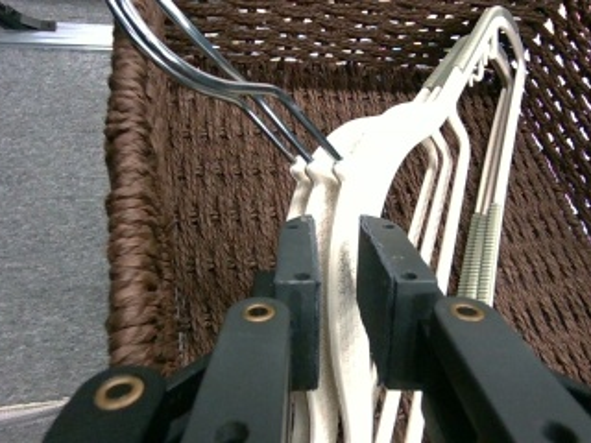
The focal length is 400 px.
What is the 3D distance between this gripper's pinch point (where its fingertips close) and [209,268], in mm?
97

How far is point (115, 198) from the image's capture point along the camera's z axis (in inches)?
3.11

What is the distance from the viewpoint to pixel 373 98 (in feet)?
0.872

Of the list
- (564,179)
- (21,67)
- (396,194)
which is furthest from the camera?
(21,67)

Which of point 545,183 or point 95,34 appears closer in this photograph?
point 545,183

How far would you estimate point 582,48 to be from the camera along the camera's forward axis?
240mm

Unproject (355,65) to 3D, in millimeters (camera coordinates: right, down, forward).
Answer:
(41, -107, 273)

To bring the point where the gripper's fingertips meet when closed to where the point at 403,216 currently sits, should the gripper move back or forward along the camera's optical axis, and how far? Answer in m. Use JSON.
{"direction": "forward", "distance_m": 0.115}

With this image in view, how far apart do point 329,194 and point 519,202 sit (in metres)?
0.184

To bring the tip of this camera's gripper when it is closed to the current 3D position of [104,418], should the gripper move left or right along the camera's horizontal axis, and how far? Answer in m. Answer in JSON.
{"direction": "left", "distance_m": 0.037}

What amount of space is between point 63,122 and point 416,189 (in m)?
0.959

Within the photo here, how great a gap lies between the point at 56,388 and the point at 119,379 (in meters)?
0.791

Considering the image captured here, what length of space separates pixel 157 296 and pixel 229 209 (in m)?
0.133

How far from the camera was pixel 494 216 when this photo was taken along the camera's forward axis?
8.91 inches

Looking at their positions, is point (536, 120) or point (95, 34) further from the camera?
point (95, 34)

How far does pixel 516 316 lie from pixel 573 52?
0.558 ft

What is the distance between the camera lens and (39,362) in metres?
0.708

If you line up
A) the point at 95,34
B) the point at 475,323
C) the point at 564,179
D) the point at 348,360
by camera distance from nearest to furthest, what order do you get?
the point at 475,323 → the point at 348,360 → the point at 564,179 → the point at 95,34

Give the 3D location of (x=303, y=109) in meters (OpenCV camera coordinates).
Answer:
(0.005, -0.069, 0.249)

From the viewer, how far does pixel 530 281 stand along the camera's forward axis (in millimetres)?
226

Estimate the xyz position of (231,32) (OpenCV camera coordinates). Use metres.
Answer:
(-0.037, -0.109, 0.231)

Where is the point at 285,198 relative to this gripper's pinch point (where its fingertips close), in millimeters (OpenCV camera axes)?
(-18, -20, 105)

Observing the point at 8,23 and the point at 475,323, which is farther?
the point at 8,23

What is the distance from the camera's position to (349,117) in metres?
0.254

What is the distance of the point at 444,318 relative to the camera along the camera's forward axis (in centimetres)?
6.8

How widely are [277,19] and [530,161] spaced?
0.190m

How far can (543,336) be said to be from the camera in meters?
0.211
